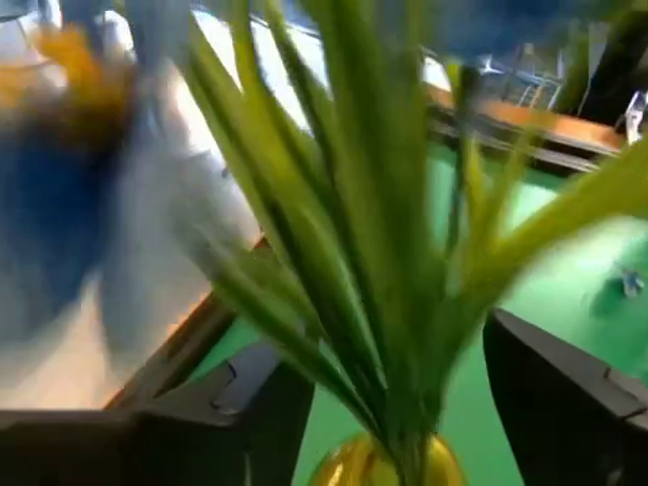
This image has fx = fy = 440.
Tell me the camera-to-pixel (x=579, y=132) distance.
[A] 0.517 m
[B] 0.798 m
[A]
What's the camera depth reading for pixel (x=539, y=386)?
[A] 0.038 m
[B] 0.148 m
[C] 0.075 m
[C]
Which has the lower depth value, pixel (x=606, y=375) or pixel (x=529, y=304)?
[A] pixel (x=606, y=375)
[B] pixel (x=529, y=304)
[A]
